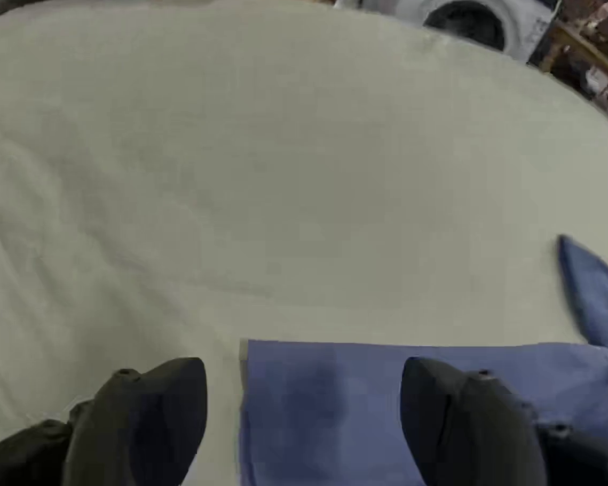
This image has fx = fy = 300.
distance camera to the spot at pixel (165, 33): 0.324 m
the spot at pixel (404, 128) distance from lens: 0.284 m
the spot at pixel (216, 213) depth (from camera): 0.192 m
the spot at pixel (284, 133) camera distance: 0.245 m
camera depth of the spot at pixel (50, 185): 0.174 m
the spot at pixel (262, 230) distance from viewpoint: 0.191 m
